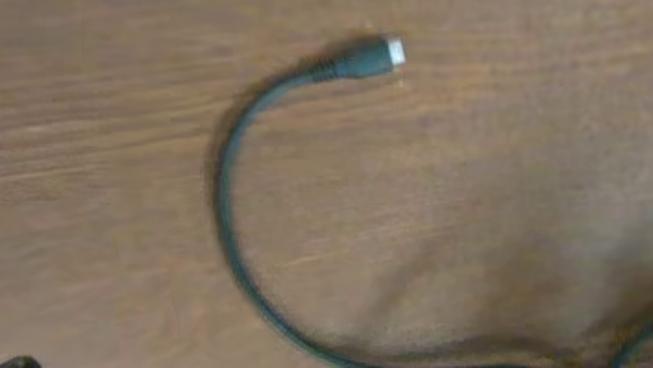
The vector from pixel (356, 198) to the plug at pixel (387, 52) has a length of 7.3 cm.
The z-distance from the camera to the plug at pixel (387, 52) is 29.1 cm.
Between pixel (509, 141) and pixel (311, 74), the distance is 10.6 cm.
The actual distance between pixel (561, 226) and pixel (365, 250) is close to 10.3 cm.
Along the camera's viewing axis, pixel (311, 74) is 29.4 cm out.
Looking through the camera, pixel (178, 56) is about 29.1 cm away.
